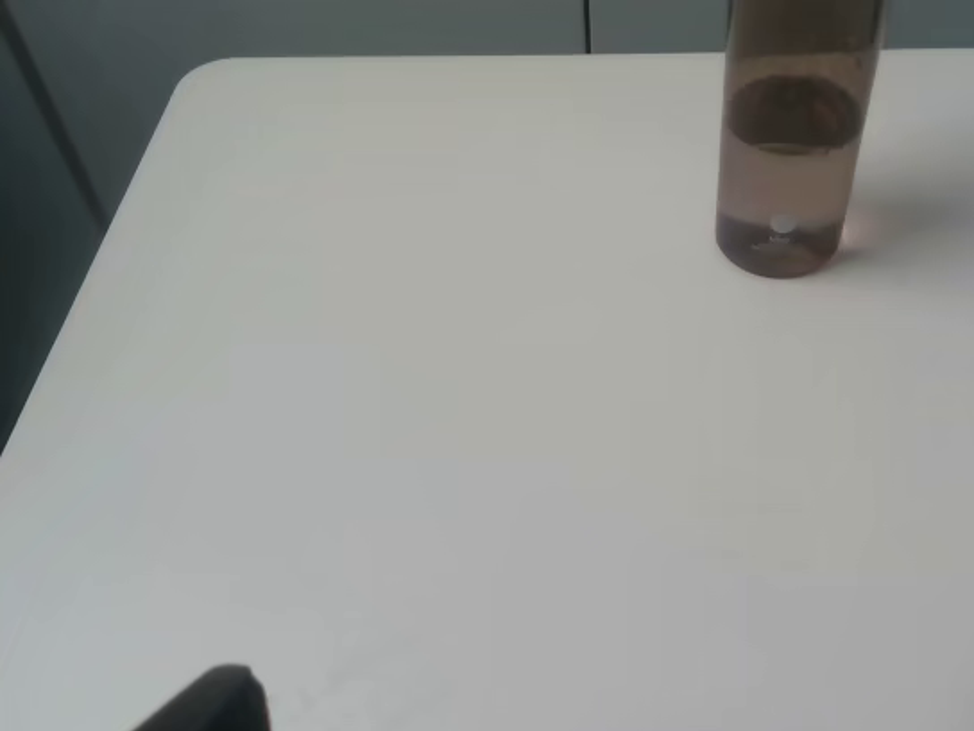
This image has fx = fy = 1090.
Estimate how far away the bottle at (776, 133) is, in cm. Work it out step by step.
Actual size: about 5.8 cm
Edge pixels: (722, 129), (857, 141)
Size in the image = sqrt((857 - 722)^2 + (141 - 129)^2) = 136 px
Distance = focal length * actual size / size in the image = 1090 * 5.8 / 136 = 46.5 cm
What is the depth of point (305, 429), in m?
0.461
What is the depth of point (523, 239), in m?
0.541
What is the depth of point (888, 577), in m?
0.406
